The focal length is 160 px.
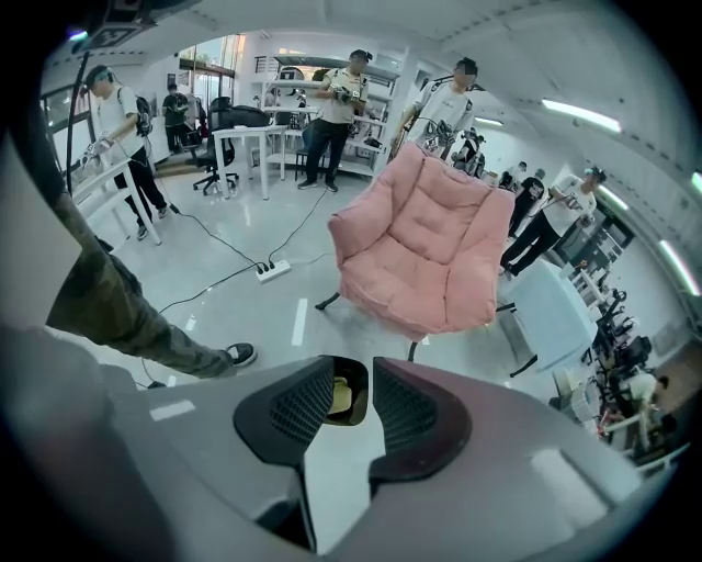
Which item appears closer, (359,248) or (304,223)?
(359,248)

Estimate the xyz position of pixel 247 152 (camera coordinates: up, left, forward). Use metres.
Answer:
(1.878, 1.537, 1.856)

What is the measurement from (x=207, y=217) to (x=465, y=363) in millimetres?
2624

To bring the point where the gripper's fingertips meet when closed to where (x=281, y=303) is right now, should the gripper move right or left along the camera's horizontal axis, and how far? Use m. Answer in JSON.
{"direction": "left", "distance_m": 0.427}

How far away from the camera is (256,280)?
1.039 meters

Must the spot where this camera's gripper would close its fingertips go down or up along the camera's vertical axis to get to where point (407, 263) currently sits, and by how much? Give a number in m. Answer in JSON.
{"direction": "up", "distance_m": 0.124}

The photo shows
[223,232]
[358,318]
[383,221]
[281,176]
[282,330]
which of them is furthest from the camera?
[281,176]

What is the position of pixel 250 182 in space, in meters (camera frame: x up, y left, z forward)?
(1.374, 1.437, 1.959)

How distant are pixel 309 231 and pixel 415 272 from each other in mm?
1106

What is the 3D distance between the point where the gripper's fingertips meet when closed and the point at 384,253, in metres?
0.669

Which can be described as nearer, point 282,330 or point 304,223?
point 282,330

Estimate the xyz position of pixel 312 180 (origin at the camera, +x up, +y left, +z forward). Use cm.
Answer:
(141.8, 56.8, 215.1)

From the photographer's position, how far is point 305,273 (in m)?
1.165

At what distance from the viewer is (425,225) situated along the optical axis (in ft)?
2.585

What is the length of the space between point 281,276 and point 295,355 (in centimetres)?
55.3

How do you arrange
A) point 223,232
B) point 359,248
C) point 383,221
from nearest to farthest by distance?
point 359,248
point 383,221
point 223,232

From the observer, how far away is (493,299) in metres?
0.462

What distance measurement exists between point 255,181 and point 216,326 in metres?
2.173

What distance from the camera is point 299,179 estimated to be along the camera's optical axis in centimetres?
227.8

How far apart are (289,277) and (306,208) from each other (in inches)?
40.18

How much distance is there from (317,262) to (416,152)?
0.976 metres

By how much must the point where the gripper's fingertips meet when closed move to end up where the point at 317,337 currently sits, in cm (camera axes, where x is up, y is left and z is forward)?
(-27.4, 18.4, 78.5)

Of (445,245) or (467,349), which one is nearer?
(445,245)

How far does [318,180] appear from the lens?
93.53 inches

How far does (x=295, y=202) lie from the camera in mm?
1792

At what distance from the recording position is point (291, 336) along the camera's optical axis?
0.862 metres

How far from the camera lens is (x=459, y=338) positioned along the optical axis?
109.7 cm
